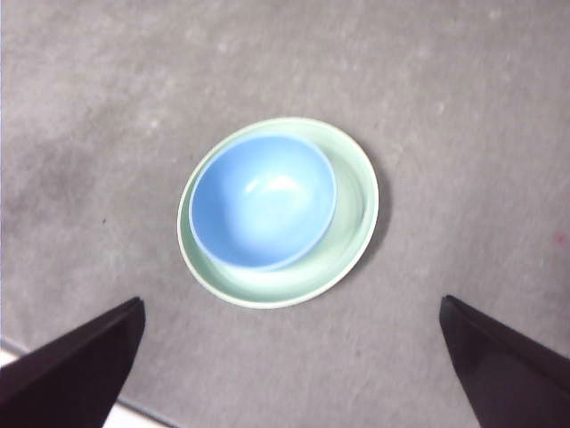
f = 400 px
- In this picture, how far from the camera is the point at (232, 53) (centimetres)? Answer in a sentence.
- The point at (232, 53) has a depth from the camera of 51.8 centimetres.
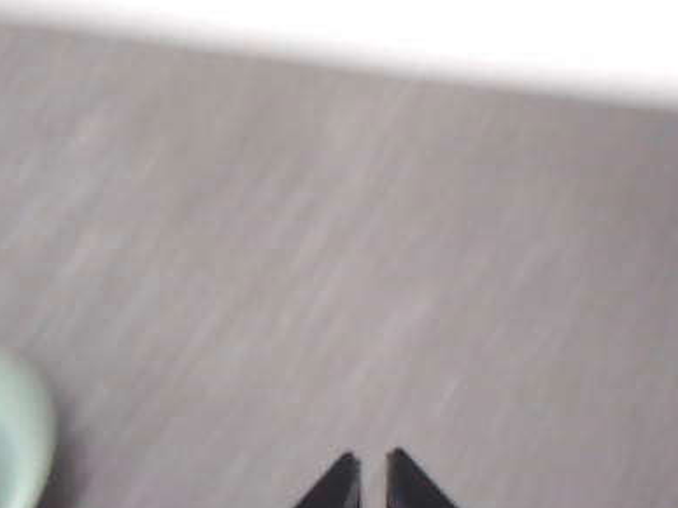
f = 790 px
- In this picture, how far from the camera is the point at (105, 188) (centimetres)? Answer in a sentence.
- The point at (105, 188) has a depth from the camera of 66.1 centimetres.
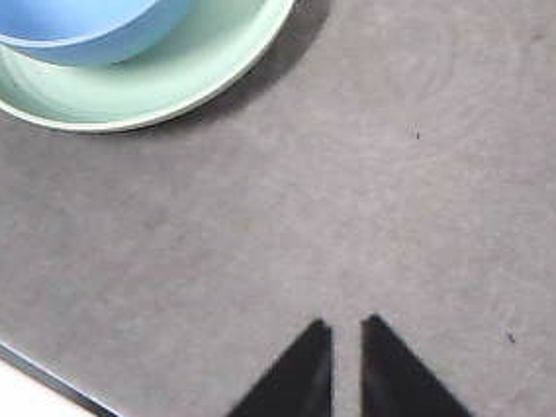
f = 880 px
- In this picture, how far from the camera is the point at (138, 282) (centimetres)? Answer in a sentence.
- The point at (138, 282) has a depth from the camera of 42.6 centimetres.
